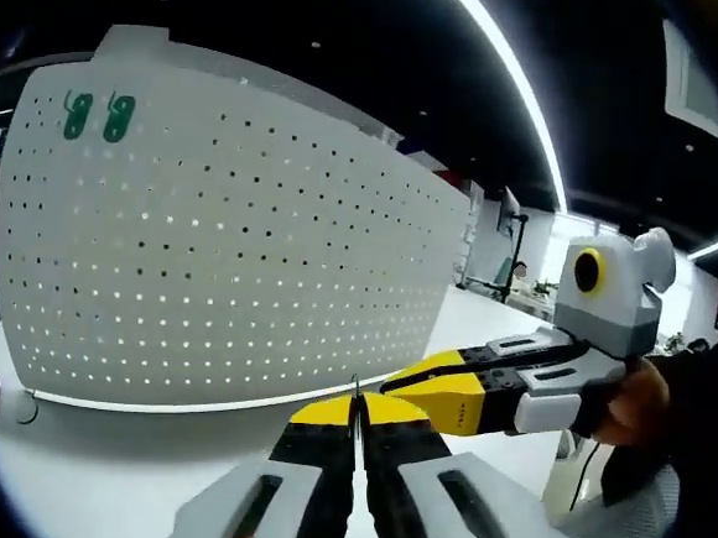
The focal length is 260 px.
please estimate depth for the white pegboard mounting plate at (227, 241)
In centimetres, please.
23.1 cm.

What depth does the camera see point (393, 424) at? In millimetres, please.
75 mm.

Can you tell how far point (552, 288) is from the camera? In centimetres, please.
305.9 cm.

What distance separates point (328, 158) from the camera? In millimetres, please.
271 mm.

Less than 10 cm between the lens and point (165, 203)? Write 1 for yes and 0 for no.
0

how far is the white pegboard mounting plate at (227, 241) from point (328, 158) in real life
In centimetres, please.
14.0 cm.

